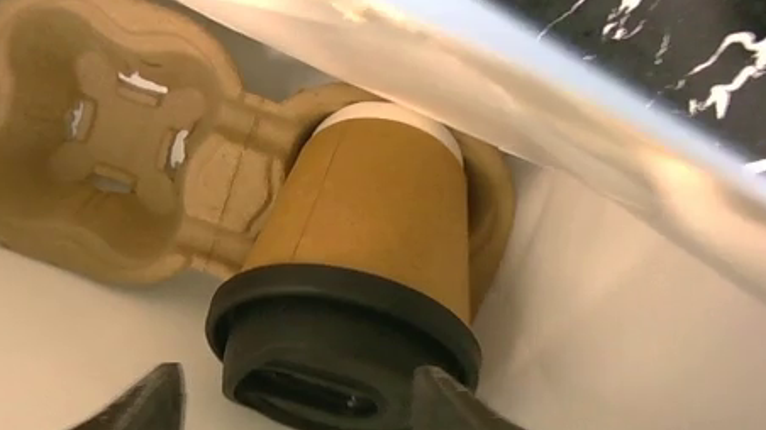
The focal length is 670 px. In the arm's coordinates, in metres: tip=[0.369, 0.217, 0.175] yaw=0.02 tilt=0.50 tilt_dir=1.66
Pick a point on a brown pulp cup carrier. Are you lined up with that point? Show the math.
Brown pulp cup carrier: pixel (116, 154)
Where the gripper would land: (304, 305)
Error right in the picture ≈ -0.088 m
Error up in the picture ≈ 0.023 m
Picture right, in the arm's axes = (cos(yaw), sin(yaw)) = (cos(0.02), sin(0.02)) = (1.000, 0.020)
Picture up, in the arm's axes = (-sin(yaw), cos(yaw)) = (-0.020, 1.000)
Move = error right × picture right + error up × picture up = -0.088 × (1.000, 0.020) + 0.023 × (-0.020, 1.000) = (-0.088, 0.021) m
Goal = tip + move = (0.369, 0.217) + (-0.088, 0.021) = (0.281, 0.238) m
Length of the move = √((-0.088)² + 0.021²) = 0.090 m
Lined up (within 0.02 m)? 0.090 ≥ 0.02, so no
